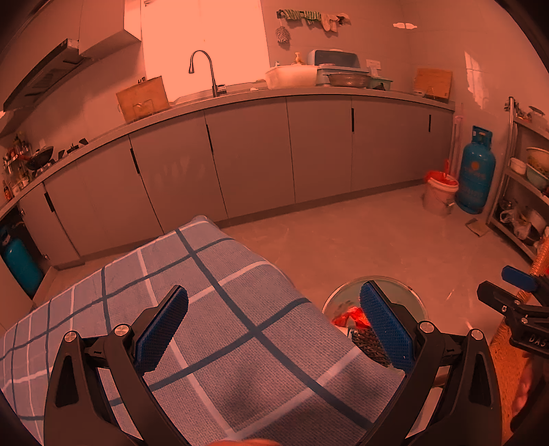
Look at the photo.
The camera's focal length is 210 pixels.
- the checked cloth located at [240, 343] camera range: 9.3 inches
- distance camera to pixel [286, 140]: 43.2 inches
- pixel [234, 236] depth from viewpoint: 49.4 inches
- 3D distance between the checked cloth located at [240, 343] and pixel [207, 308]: 3.1 inches
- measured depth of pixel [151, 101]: 42.9 inches
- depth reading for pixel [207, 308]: 11.2 inches
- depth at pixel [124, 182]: 38.4 inches
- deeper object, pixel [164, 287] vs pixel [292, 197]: pixel [292, 197]
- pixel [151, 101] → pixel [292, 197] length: 46.7 inches
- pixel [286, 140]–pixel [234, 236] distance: 24.8 inches
